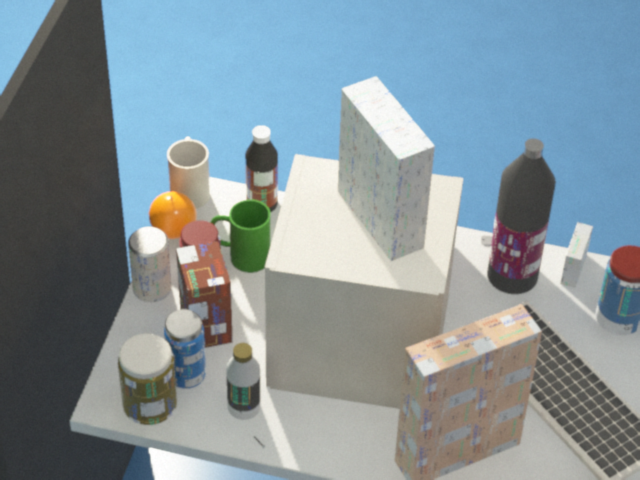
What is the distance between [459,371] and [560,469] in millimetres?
317

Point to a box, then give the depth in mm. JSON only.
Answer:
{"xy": [466, 394], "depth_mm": 2342}

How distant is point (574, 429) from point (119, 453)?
1200 millimetres

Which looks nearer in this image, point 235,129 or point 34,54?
point 34,54

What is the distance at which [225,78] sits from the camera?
4.322 m

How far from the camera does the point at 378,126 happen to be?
89.48 inches

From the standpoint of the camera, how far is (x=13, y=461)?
2696mm

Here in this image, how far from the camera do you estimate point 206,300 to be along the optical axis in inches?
100.45

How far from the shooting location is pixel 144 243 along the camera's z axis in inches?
103.44

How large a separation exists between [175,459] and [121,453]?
142mm

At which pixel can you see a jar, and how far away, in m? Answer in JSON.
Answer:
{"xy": [147, 379], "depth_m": 2.447}

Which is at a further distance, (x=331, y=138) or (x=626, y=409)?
(x=331, y=138)

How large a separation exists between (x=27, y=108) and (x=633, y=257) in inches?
38.86

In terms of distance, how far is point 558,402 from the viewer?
8.396ft

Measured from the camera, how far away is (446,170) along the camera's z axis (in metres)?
4.106

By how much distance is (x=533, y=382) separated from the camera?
2.589 m

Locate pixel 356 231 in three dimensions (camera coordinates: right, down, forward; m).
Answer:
(0.055, -0.013, 2.428)

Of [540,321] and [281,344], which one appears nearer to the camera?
[281,344]

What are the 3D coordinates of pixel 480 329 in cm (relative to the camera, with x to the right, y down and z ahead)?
(23.0, 12.9, 231.5)
